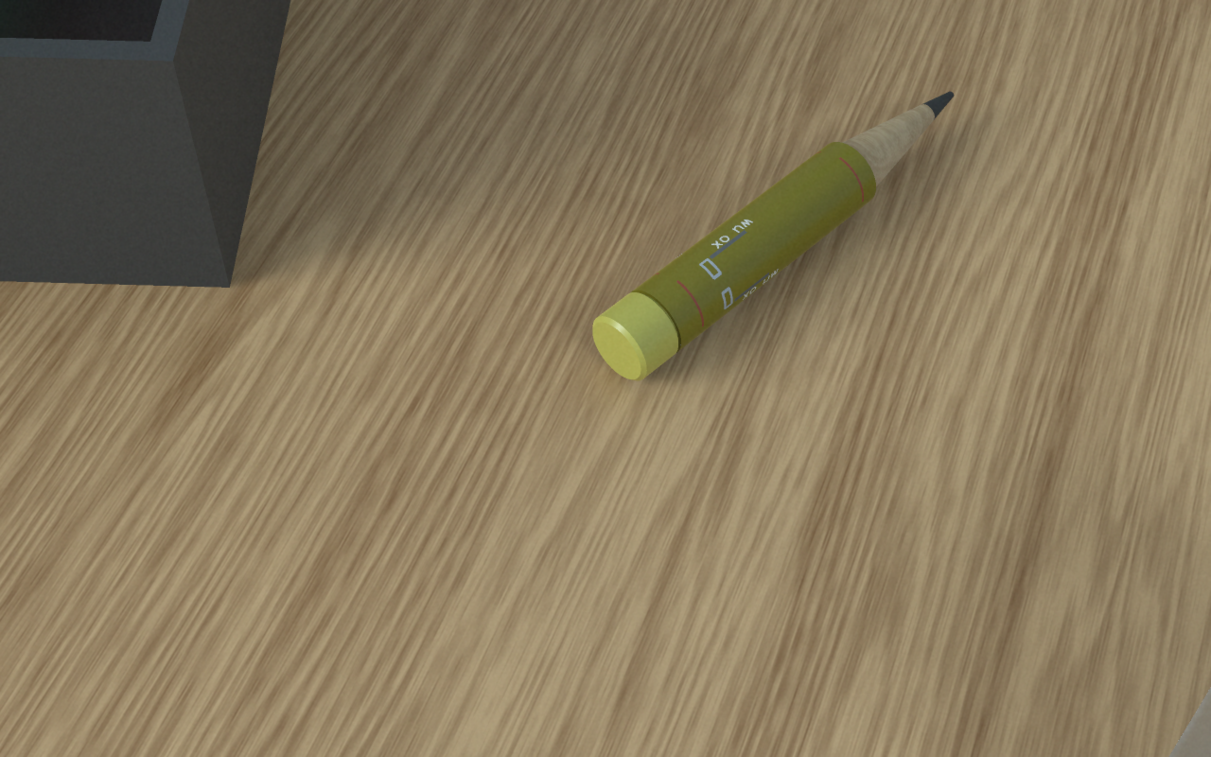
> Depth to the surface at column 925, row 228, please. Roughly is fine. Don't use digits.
Four hundred forty-nine millimetres.
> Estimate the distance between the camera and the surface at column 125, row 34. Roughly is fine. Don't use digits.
Four hundred eighty-seven millimetres.
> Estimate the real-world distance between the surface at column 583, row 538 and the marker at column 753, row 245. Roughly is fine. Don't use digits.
Eighty-five millimetres.
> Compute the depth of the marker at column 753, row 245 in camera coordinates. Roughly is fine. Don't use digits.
Four hundred twenty-two millimetres.
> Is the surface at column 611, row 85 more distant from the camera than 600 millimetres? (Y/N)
N.
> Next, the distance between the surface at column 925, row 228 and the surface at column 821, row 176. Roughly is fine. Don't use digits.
Thirty-four millimetres.
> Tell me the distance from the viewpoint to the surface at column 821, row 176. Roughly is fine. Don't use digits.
Four hundred thirty-five millimetres.
